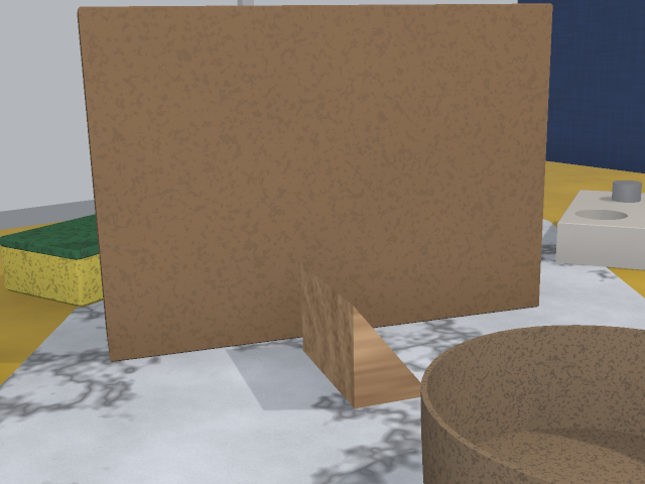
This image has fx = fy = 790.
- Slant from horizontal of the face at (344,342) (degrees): 90
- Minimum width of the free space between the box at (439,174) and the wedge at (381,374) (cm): 1.6
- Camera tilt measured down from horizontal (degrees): 14
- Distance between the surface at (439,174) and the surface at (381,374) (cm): 13.0
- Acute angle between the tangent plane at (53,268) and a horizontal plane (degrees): 90
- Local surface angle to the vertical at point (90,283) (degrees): 0
